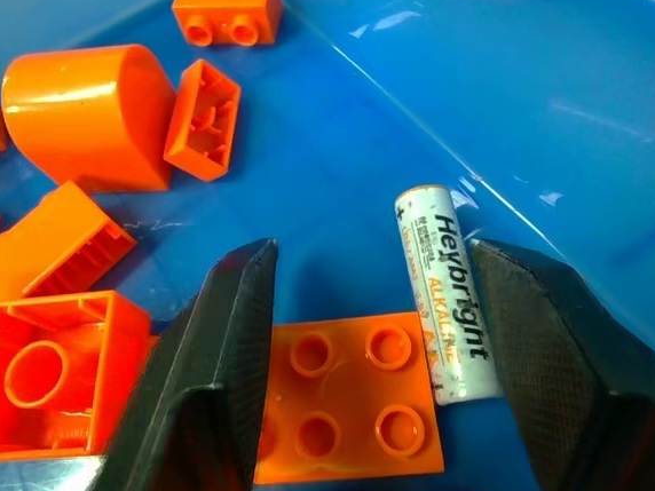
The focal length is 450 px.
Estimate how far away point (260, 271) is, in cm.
8.7
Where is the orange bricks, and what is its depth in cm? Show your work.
Position in the image: (345, 398)
Endpoints: (338, 319), (349, 479)
Size in pixels = sqrt((349 - 338)**2 + (479 - 319)**2) = 160 px
Physical size ~ 3.1 cm
Distance = focal length * physical size / size in pixels = 450 * 3.1 / 160 = 8.7 cm
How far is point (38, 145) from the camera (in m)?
0.12
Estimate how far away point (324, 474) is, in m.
0.09
